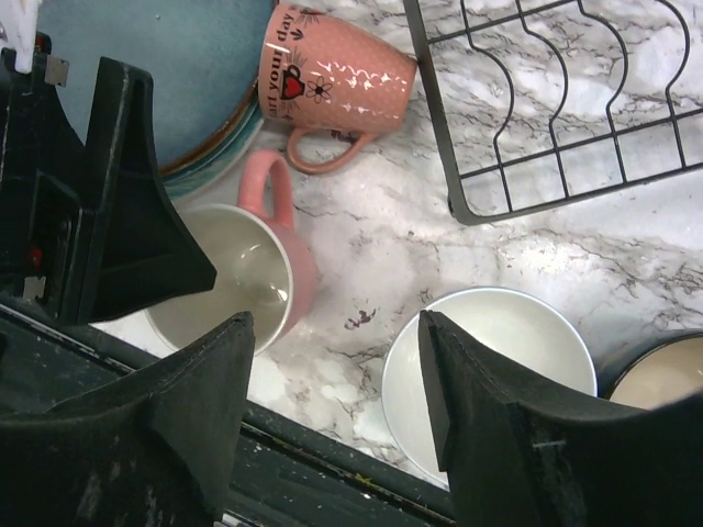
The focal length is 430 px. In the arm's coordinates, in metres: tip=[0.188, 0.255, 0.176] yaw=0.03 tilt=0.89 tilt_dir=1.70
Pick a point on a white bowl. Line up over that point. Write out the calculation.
White bowl: at (513, 323)
Going straight down, the gripper lands at: (374, 296)
Gap right in the picture: about 0.093 m
Gap up in the picture: about -0.017 m
Picture right, in the arm's axes = (cos(yaw), sin(yaw)) = (cos(0.03), sin(0.03)) = (1.000, 0.030)
Picture up, in the arm's axes = (-sin(yaw), cos(yaw)) = (-0.030, 1.000)
Move = gap right * picture right + gap up * picture up = 0.093 * (1.000, 0.030) + (-0.017) * (-0.030, 1.000) = (0.094, -0.014) m
New position = tip + move = (0.188, 0.255) + (0.094, -0.014) = (0.282, 0.241) m
Length of the move = sqrt(0.094^2 + (-0.014)^2) = 0.095 m
Lined up before the move (within 0.02 m)? 0.095 >= 0.02, so no
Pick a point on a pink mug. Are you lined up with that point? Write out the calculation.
Pink mug: at (261, 260)
Going straight down, the gripper lands at: (374, 296)
Gap right in the picture: about -0.081 m
Gap up in the picture: about 0.026 m
Picture right, in the arm's axes = (cos(yaw), sin(yaw)) = (cos(0.03), sin(0.03)) = (1.000, 0.030)
Picture up, in the arm's axes = (-sin(yaw), cos(yaw)) = (-0.030, 1.000)
Move = gap right * picture right + gap up * picture up = -0.081 * (1.000, 0.030) + 0.026 * (-0.030, 1.000) = (-0.082, 0.024) m
New position = tip + move = (0.188, 0.255) + (-0.082, 0.024) = (0.106, 0.279) m
Length of the move = sqrt((-0.082)^2 + 0.024^2) = 0.085 m
Lined up (within 0.02 m)? 0.085 >= 0.02, so no
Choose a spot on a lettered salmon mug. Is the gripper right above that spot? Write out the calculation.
Lettered salmon mug: at (331, 76)
Going straight down, the gripper lands at: (374, 296)
Gap right in the picture: about -0.018 m
Gap up in the picture: about 0.131 m
Picture right, in the arm's axes = (cos(yaw), sin(yaw)) = (cos(0.03), sin(0.03)) = (1.000, 0.030)
Picture up, in the arm's axes = (-sin(yaw), cos(yaw)) = (-0.030, 1.000)
Move = gap right * picture right + gap up * picture up = -0.018 * (1.000, 0.030) + 0.131 * (-0.030, 1.000) = (-0.022, 0.130) m
New position = tip + move = (0.188, 0.255) + (-0.022, 0.130) = (0.166, 0.385) m
Length of the move = sqrt((-0.022)^2 + 0.130^2) = 0.132 m
Lined up (within 0.02 m)? 0.132 >= 0.02, so no
